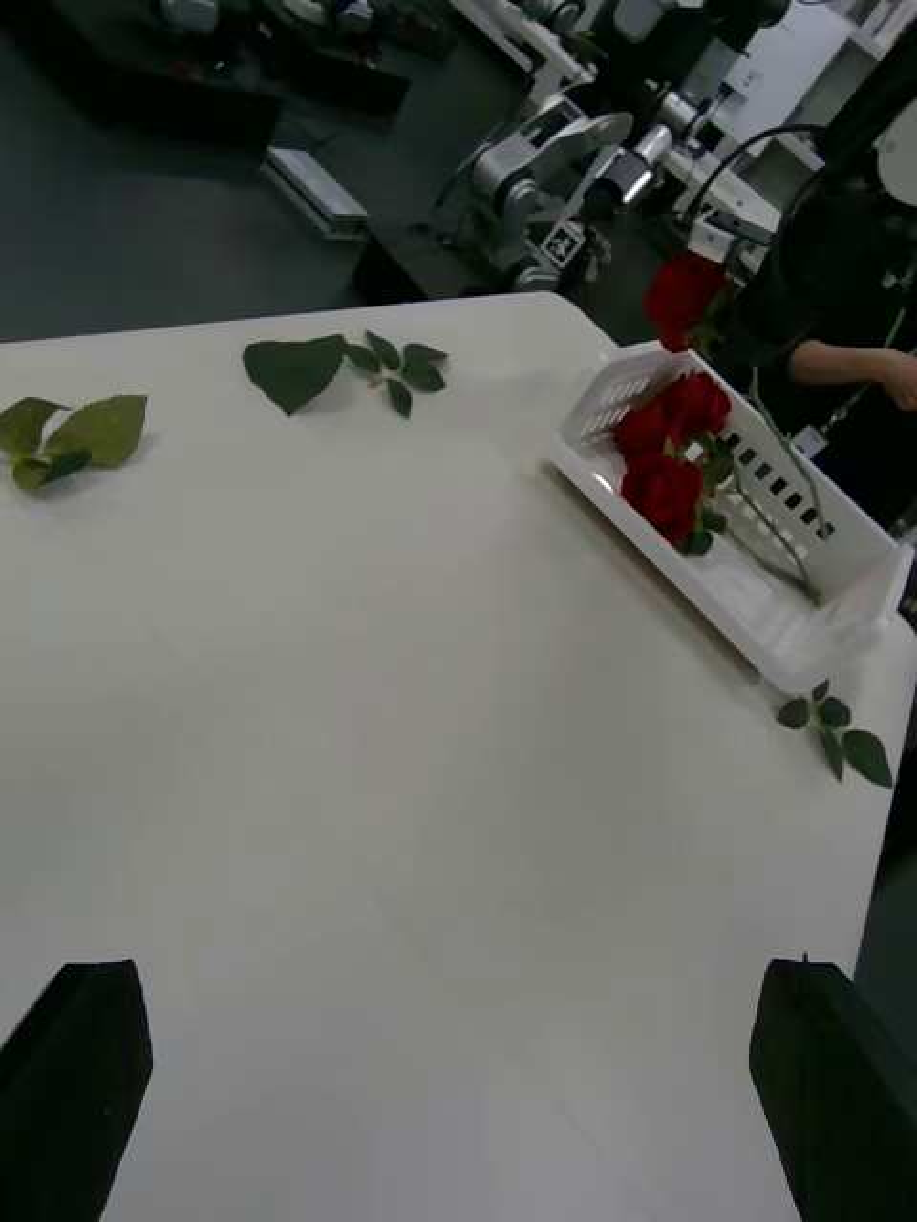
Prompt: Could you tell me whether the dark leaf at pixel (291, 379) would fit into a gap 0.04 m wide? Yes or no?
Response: no

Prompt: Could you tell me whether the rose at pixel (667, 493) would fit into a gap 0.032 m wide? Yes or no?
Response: no

